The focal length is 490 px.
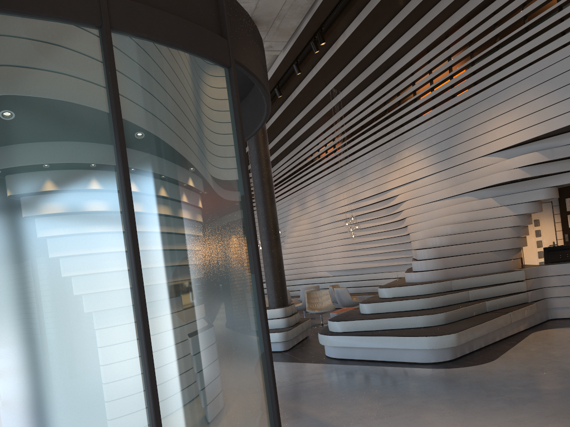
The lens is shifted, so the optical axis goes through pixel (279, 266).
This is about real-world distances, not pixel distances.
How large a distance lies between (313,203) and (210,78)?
13894 millimetres

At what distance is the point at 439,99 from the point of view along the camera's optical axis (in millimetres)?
9241

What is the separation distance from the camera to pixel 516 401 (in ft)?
14.4

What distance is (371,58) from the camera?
10409 mm

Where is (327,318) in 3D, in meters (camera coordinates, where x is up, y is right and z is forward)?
(-1.30, 1.19, 12.29)

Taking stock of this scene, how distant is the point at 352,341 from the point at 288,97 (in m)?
8.55

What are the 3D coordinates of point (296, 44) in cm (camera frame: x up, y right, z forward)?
(458, 35, 1011)

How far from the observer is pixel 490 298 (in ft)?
25.1

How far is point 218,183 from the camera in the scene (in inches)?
79.5

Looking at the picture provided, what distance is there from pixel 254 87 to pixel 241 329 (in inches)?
76.7

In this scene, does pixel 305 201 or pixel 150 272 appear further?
pixel 305 201

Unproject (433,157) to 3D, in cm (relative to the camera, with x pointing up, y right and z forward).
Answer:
(215, 302, 963)

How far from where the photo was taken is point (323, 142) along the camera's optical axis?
14.7 meters

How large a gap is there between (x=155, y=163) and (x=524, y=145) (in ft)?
24.6

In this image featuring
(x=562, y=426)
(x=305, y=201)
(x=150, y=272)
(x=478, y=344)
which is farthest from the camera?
(x=305, y=201)

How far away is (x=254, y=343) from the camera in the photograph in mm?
2117

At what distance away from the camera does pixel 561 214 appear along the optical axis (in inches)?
409

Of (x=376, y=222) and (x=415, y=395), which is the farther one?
(x=376, y=222)

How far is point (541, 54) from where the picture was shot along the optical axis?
7.00m

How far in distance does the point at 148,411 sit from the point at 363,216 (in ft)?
38.7

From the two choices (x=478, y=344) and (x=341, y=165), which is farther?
(x=341, y=165)

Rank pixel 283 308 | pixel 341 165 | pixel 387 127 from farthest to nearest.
pixel 341 165 > pixel 387 127 > pixel 283 308

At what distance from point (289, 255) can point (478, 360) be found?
10988mm
